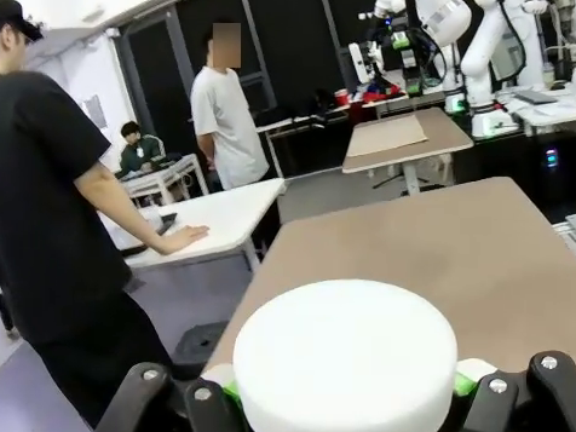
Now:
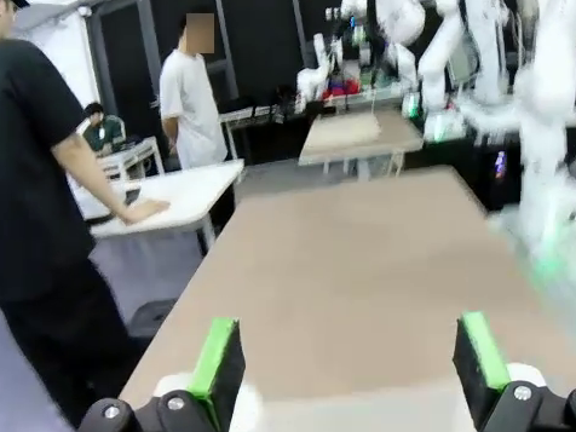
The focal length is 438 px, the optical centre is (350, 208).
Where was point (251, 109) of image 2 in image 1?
[290, 119]
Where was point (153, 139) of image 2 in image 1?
[192, 156]
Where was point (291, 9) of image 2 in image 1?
[322, 14]
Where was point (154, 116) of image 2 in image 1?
[191, 133]
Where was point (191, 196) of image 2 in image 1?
[230, 219]
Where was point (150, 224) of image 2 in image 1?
[188, 252]
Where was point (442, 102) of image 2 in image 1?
[488, 99]
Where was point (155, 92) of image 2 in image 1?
[191, 108]
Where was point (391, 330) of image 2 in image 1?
hidden
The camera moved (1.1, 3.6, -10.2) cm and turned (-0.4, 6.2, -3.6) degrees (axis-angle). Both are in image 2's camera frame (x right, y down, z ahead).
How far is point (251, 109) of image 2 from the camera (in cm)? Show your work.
In image 1: (290, 119)
Lens distortion: small
Corrected for the turn = (290, 119) rotated by (0.4, -6.2, 3.6) degrees = (247, 109)
Disparity in x = 247 - 251 = -4 px, too small to triangulate
Depth by eye ≈ 454.6 cm
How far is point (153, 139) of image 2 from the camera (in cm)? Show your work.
In image 1: (192, 156)
Lens distortion: too large to triangulate
Depth by eye ≈ 410.2 cm
